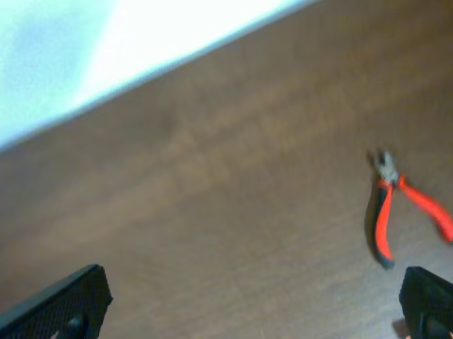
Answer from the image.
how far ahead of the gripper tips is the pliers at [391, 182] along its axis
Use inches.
7.7 inches
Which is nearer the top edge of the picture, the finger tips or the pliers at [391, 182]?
the pliers at [391, 182]
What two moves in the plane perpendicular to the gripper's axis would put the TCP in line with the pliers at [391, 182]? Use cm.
13.6 centimetres to the right, then 6.5 centimetres down
